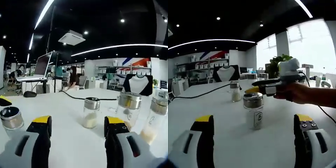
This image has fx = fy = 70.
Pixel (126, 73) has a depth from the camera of 164 inches.
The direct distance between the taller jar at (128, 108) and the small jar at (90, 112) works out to 4 inches.
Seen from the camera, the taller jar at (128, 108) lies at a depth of 5 inches.
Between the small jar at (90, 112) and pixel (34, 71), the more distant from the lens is pixel (34, 71).
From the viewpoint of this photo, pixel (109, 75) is 139 inches away.
